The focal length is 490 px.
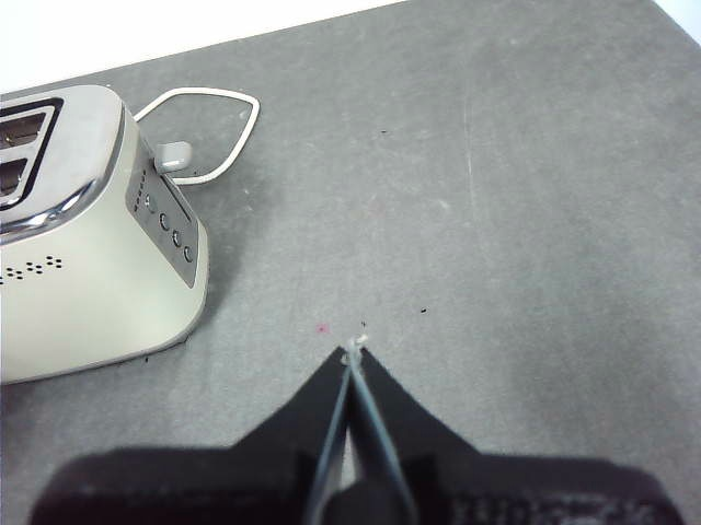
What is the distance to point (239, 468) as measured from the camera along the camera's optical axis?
2.18 inches

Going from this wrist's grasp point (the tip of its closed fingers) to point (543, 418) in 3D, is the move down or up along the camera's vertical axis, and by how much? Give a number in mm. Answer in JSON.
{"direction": "down", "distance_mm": 87}

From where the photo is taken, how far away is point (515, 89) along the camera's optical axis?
1.867 feet

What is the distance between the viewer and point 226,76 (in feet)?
2.245

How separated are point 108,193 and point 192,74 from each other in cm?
44.5

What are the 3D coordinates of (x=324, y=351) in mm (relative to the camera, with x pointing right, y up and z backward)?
(-29, -76, -413)

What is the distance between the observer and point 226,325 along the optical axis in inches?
17.49

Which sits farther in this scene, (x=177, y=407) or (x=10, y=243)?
(x=177, y=407)

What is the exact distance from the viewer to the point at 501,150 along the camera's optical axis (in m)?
0.516

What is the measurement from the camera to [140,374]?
1.407 ft

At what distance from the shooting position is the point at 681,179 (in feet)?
1.494

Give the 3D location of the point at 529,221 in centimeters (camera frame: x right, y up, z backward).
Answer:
(15.7, 3.6, -45.6)

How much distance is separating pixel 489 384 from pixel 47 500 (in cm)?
35.5

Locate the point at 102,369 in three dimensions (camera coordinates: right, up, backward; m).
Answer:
(-0.226, -0.096, -0.438)

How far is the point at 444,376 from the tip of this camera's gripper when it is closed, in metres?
0.267

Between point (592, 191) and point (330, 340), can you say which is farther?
point (592, 191)

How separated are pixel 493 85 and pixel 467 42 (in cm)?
9.9

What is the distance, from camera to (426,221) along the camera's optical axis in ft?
1.566

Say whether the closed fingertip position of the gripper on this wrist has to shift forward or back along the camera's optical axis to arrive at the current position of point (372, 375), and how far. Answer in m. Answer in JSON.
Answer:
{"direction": "back", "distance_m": 0.024}

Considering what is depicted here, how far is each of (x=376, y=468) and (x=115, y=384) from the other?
40.2cm

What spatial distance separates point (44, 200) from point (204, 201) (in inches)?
9.51

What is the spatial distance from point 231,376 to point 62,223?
0.179 metres

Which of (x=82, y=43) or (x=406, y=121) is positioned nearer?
(x=406, y=121)

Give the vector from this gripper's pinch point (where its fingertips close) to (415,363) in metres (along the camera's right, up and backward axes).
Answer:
(0.045, -0.056, -0.261)

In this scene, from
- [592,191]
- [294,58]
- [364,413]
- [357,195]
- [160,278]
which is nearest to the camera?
[364,413]

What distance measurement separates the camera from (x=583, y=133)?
510 millimetres

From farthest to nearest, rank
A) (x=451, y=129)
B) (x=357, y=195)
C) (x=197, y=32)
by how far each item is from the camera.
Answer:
1. (x=197, y=32)
2. (x=451, y=129)
3. (x=357, y=195)
